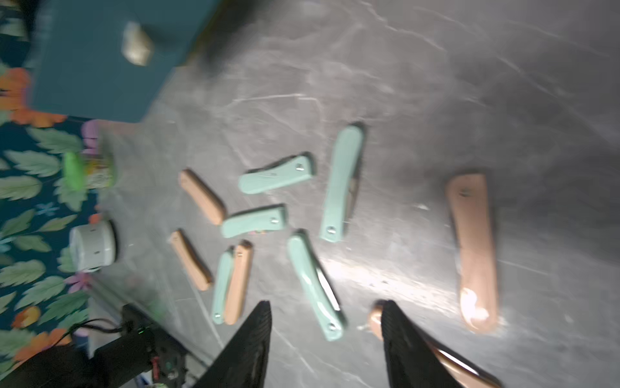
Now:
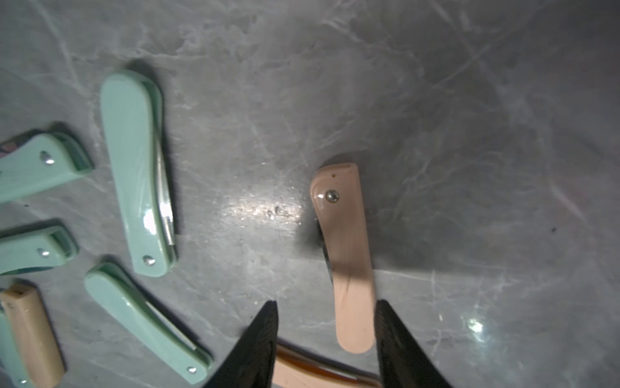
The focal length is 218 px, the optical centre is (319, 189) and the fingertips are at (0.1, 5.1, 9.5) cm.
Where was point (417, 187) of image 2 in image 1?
[532, 193]
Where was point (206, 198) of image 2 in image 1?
[373, 195]
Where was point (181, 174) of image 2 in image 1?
[362, 179]
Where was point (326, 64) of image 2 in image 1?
[464, 119]
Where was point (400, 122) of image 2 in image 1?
[516, 149]
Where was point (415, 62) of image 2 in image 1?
[525, 114]
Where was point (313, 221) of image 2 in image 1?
[447, 212]
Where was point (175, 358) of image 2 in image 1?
[322, 314]
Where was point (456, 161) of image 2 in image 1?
[564, 174]
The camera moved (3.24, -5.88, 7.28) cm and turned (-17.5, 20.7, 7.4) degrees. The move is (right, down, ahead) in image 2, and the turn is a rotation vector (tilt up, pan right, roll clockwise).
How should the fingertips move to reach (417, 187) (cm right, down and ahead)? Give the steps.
Same point in image 1: (532, 193)
Lens distortion: small
With the camera's turn undone = (532, 193) rotated by (17.5, -20.7, -7.4) degrees = (416, 112)
Disparity in y = 112 - 187 = -75 px
Pixels from centre = 112 - 189 = -77 px
Depth = (focal length · move down - pixels from centre · move ahead) / disparity = (218 · (-5.88) - (-77) · 7.28) / (-75) = (-1281.84 - (-560.56)) / (-75) = -721.28 / (-75) = 9.6 cm
Right of the camera = (x - centre x) · depth / focal length = (417 - 319) · 9.6 / 218 = 4.3 cm
Down from the camera = (y - centre y) · depth / focal length = (187 - 189) · 9.6 / 218 = -0.1 cm
From the fingertips = (right, down, depth) - fingertips = (4.3, -0.1, 9.6) - (0.1, 5.1, 9.5) = (4.2, -5.2, 0.1) cm
Between the fingers? no
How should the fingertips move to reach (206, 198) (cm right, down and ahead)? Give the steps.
Same point in image 1: (373, 195)
Lens distortion: small
With the camera's turn undone = (373, 195) rotated by (17.5, -20.7, -7.4) degrees = (289, 125)
Disparity in x = 289 - 206 = 83 px
Pixels from centre = 289 - 319 = -30 px
Depth = (focal length · move right - pixels from centre · move ahead) / disparity = (218 · 3.24 - (-30) · 7.28) / 83 = (706.32 - (-218.4)) / 83 = 924.72 / 83 = 11.1 cm
Right of the camera = (x - centre x) · depth / focal length = (206 - 319) · 11.1 / 218 = -5.8 cm
Down from the camera = (y - centre y) · depth / focal length = (198 - 189) · 11.1 / 218 = 0.5 cm
From the fingertips = (right, down, depth) - fingertips = (-5.8, 0.5, 11.1) - (0.1, 5.1, 9.5) = (-5.9, -4.6, 1.6) cm
Between the fingers? no
